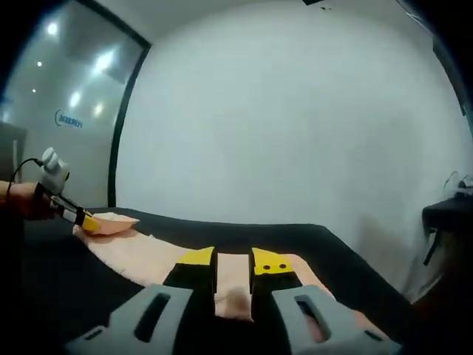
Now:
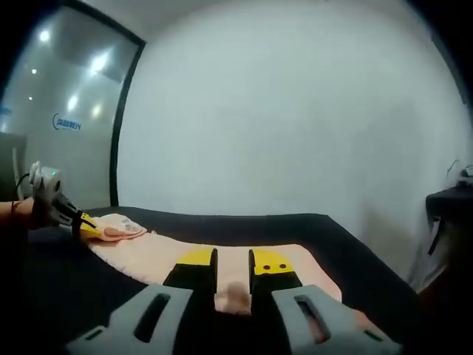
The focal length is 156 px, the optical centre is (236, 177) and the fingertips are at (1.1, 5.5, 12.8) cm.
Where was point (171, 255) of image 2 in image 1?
[168, 259]
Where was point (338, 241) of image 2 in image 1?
[334, 252]
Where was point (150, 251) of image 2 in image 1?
[146, 253]
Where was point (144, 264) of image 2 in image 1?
[143, 267]
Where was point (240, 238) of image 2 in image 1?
[238, 246]
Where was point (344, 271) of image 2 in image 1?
[339, 281]
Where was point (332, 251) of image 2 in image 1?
[327, 261]
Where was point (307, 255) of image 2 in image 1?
[303, 264]
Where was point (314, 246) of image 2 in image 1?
[310, 256]
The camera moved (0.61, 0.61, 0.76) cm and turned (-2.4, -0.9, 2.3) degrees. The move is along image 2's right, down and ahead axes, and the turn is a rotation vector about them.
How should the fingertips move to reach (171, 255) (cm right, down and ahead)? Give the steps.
Match in image 1: (168, 259)
Lens distortion: too large to triangulate
Estimated depth ≈ 22.5 cm
Right of the camera ≈ -11.1 cm
Down from the camera ≈ 13.3 cm
Offset = (right, down, depth) - fingertips = (-11.1, 13.3, 22.5) - (1.1, 5.5, 12.8) = (-12.2, 7.8, 9.7) cm
Would the fingertips close on that exact spot? no
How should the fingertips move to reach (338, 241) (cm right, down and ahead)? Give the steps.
Match in image 1: (334, 252)
Lens distortion: too large to triangulate
Estimated depth ≈ 24.9 cm
Right of the camera ≈ 21.1 cm
Down from the camera ≈ 13.1 cm
Offset = (right, down, depth) - fingertips = (21.1, 13.1, 24.9) - (1.1, 5.5, 12.8) = (20.0, 7.6, 12.1) cm
Would the fingertips close on that exact spot? no
